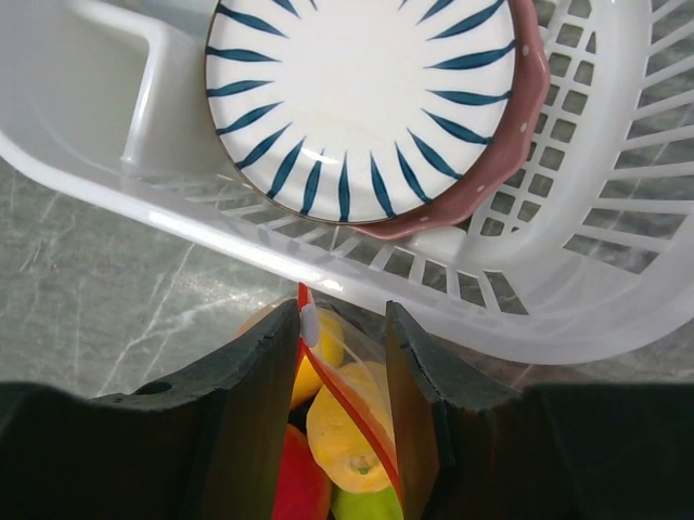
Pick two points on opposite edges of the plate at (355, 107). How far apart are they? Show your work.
Real span ≈ 19.0 cm
Edge pixels: (211, 112), (502, 112)
Span in pixels = 502 − 211 = 291 px
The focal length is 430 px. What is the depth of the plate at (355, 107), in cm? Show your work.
Depth = focal length × real span / span in pixels = 430 × 19.0 / 291 = 28.1 cm
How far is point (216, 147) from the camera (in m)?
0.327
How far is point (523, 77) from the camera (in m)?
0.254
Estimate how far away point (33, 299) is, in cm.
41.4
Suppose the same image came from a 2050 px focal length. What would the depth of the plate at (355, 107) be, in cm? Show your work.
Depth = focal length × real span / span in pixels = 2050 × 19.0 / 291 = 133.8 cm
